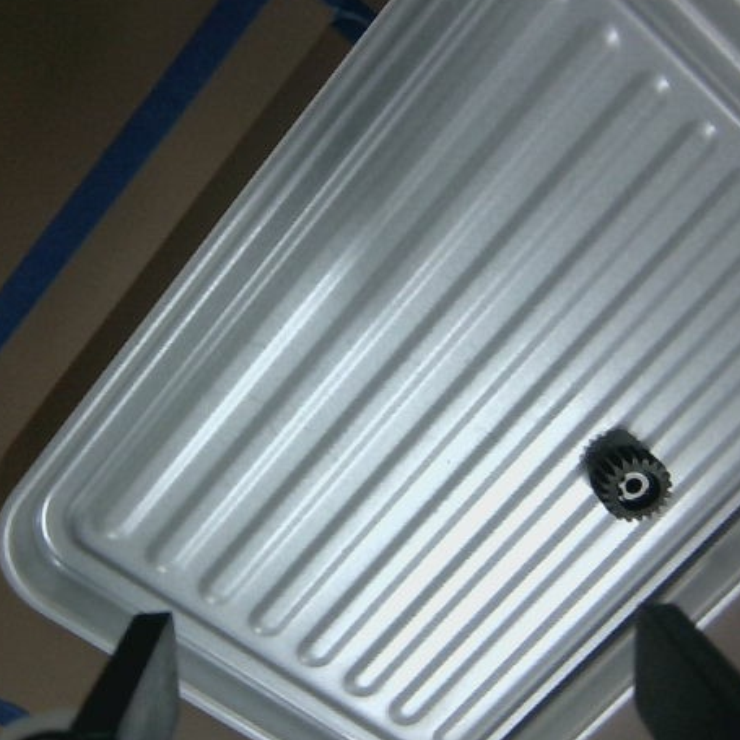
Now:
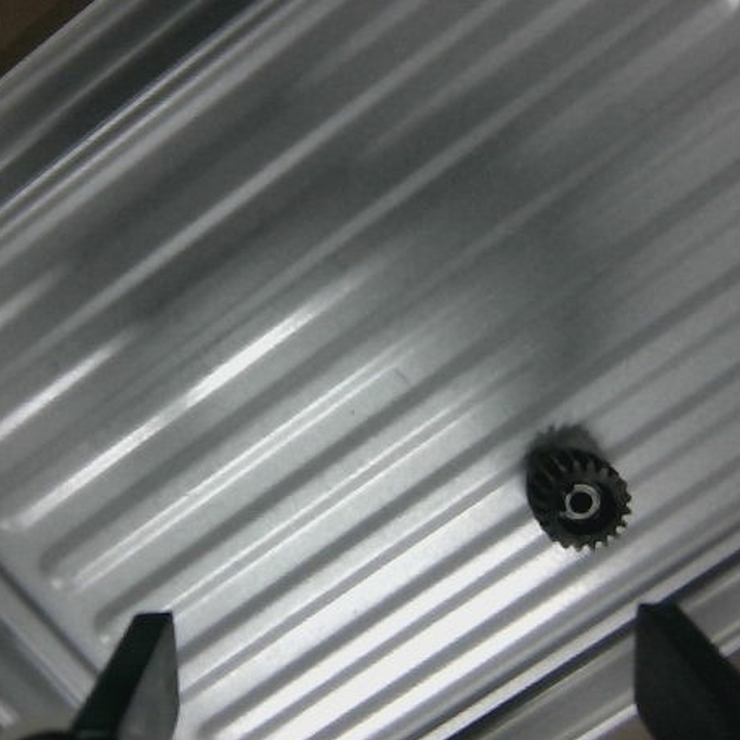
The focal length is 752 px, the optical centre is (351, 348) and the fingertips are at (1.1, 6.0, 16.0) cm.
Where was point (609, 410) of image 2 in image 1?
[639, 411]
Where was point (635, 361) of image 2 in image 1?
[649, 373]
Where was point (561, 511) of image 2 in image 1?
[620, 496]
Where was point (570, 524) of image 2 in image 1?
[628, 504]
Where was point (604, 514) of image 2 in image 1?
[652, 491]
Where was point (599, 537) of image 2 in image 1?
[652, 509]
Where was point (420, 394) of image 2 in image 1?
[496, 436]
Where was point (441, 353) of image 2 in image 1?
[505, 403]
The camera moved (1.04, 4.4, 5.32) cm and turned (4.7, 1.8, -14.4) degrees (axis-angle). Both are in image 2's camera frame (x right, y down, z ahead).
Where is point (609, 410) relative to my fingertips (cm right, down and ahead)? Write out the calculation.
Same point in image 1: (639, 411)
Lens distortion: small
With the camera's turn undone = (639, 411) rotated by (-4.7, -1.8, 14.4) degrees = (584, 539)
Parallax in y = 539 - 410 = 129 px
Pixels from centre = 539 - 348 = 191 px
Depth = (focal length * move down - pixels from centre * move ahead) / parallax = (752 * 4.4 - 191 * 5.32) / 129 = (3308.8 - 1016.12) / 129 = 2292.68 / 129 = 17.8 cm
Right of the camera = (x - centre x) * depth / focal length = (609 - 351) * 17.8 / 752 = 6.1 cm
Down from the camera = (y - centre y) * depth / focal length = (410 - 348) * 17.8 / 752 = 1.5 cm
From the fingertips = (right, down, depth) - fingertips = (6.1, 1.5, 17.8) - (1.1, 6.0, 16.0) = (5.0, -4.5, 1.8) cm
Is that point where the fingertips would close? no
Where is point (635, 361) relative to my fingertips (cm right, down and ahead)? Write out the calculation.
Same point in image 1: (649, 373)
Lens distortion: small
With the camera's turn undone = (649, 373) rotated by (-4.7, -1.8, 14.4) degrees = (602, 504)
Parallax in y = 504 - 361 = 143 px
Pixels from centre = 504 - 348 = 156 px
Depth = (focal length * move down - pixels from centre * move ahead) / parallax = (752 * 4.4 - 156 * 5.32) / 143 = (3308.8 - 829.92) / 143 = 2478.88 / 143 = 17.3 cm
Right of the camera = (x - centre x) * depth / focal length = (635 - 351) * 17.3 / 752 = 6.5 cm
Down from the camera = (y - centre y) * depth / focal length = (361 - 348) * 17.3 / 752 = 0.3 cm
From the fingertips = (right, down, depth) - fingertips = (6.5, 0.3, 17.3) - (1.1, 6.0, 16.0) = (5.4, -5.7, 1.3) cm
Is that point where the fingertips would close? no
